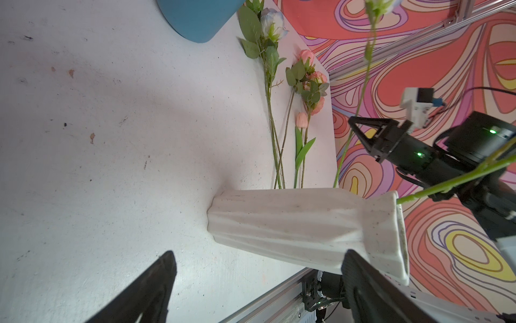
What is the projected distance from the fingertips to the blue vase at (197, 18) along the approach direction?
(a) 24.9cm
(b) 49.5cm
Answer: (a)
Operator question: how far should I jog the arm left/right and up/down to center on the blue vase at (197, 18)?
(a) right by 8.6cm, down by 13.9cm
(b) left by 8.6cm, down by 13.9cm
(c) left by 8.6cm, up by 13.9cm
(d) right by 8.6cm, up by 13.9cm
Answer: (c)
Is the toppled white vase at (300, 227) to the gripper's left or to its right?
(a) left
(b) right
Answer: (b)
